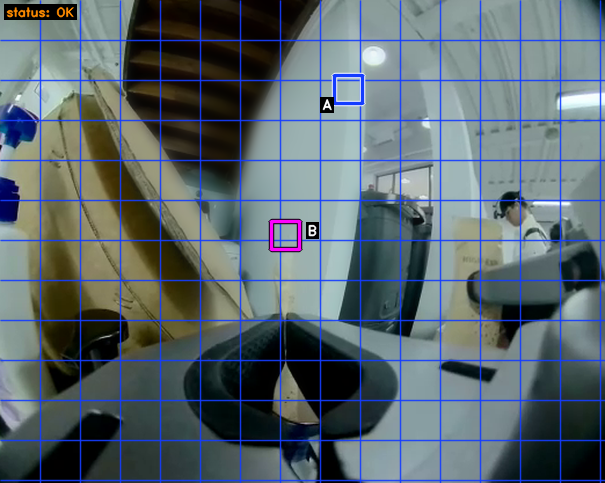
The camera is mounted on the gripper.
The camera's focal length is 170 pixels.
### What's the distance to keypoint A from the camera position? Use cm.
About 52.2 cm.

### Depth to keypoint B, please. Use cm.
About 78.4 cm.

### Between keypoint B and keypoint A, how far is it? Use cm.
About 65.5 cm.

